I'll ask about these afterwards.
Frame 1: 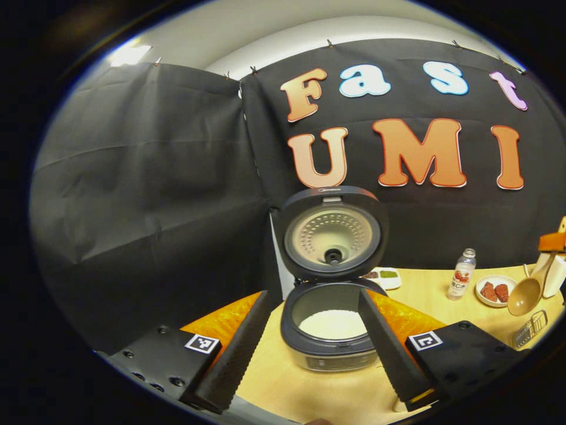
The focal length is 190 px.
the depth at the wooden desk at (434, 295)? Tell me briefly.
Somewhere near 399 mm.
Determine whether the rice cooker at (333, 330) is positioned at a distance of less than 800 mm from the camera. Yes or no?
yes
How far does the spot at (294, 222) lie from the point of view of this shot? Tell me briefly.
Depth: 376 mm.
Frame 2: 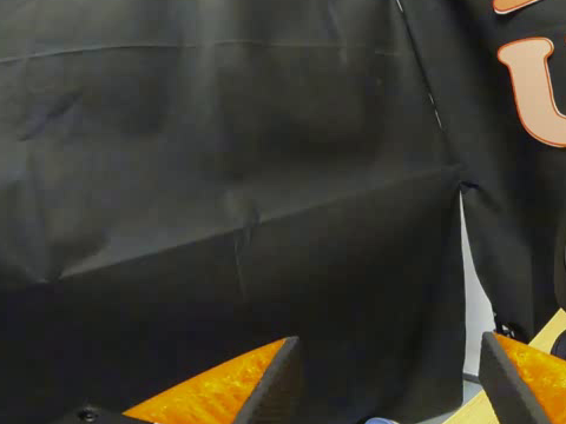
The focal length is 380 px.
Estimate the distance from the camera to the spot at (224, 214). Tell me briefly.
That's 662 mm.
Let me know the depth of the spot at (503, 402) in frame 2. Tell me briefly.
About 100 mm.
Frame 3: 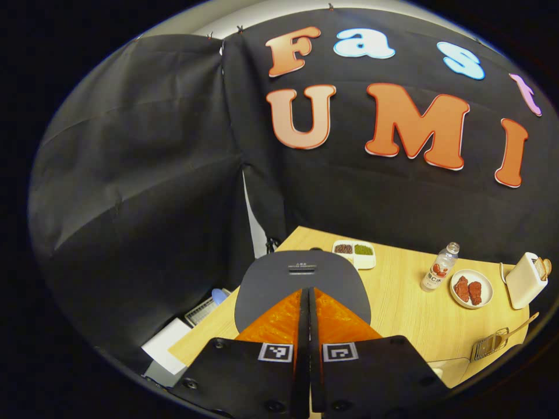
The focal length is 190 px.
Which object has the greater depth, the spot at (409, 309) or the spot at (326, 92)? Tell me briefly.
The spot at (326, 92), it's more distant.
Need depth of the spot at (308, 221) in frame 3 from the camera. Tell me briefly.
The spot at (308, 221) in frame 3 sits about 884 mm away.
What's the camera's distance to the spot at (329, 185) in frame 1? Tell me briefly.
Depth: 840 mm.
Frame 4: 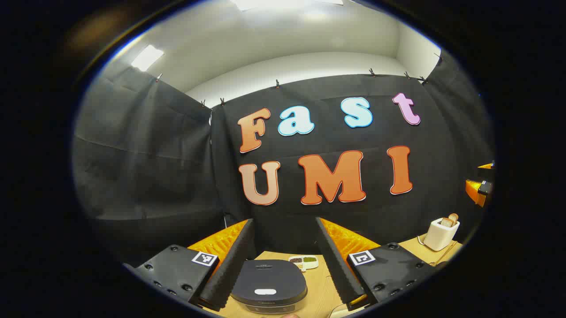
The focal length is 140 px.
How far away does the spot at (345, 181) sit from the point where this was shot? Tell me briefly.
About 711 mm from the camera.
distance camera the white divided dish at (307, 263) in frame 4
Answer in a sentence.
The camera is 556 mm from the white divided dish at (307, 263) in frame 4.
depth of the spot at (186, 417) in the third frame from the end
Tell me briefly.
Close to 96 mm.
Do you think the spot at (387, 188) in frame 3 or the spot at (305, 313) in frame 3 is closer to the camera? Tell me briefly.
The spot at (305, 313) in frame 3 is closer.
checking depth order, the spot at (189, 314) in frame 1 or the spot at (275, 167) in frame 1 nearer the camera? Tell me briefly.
The spot at (189, 314) in frame 1 sits closer.
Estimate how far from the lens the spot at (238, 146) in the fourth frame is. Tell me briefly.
I'd estimate 1060 mm.
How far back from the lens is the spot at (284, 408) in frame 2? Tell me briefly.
About 130 mm from the camera.
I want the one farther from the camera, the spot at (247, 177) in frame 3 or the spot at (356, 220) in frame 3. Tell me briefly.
The spot at (247, 177) in frame 3, by depth.
